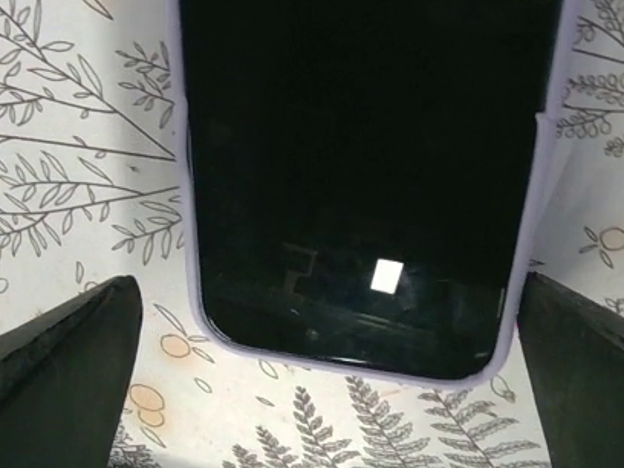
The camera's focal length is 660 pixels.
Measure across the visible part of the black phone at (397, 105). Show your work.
Physical span ≈ 7.2 cm
Endpoints: (187, 105), (555, 105)
Apparent span = 555 - 187 = 368 px
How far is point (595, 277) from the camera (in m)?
0.147
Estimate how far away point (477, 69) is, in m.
0.121
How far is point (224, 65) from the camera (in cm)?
13.0
